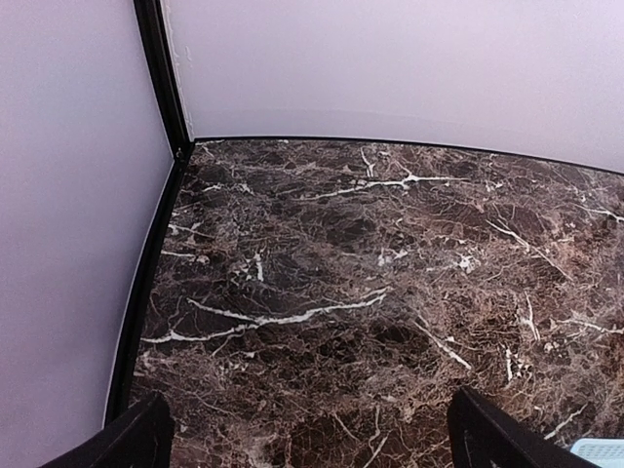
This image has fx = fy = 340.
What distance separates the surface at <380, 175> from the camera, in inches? The depth of the surface at <380, 175> is 19.6 inches.
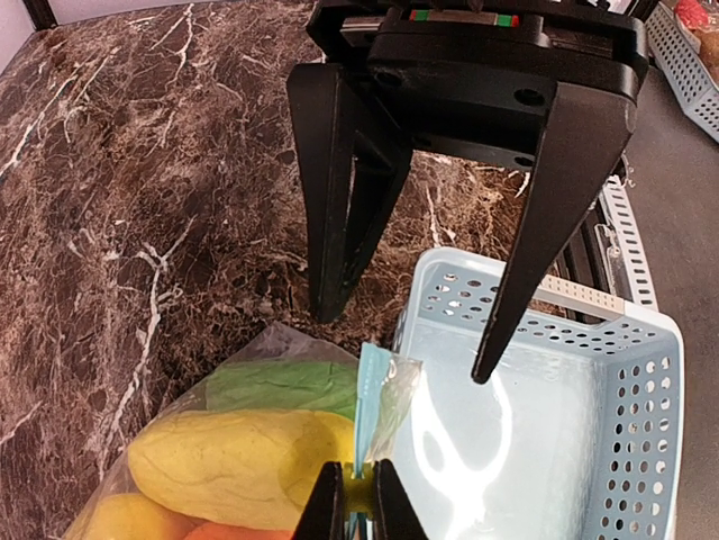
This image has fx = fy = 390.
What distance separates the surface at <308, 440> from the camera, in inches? The depth of the surface at <308, 440> is 4.7 inches.
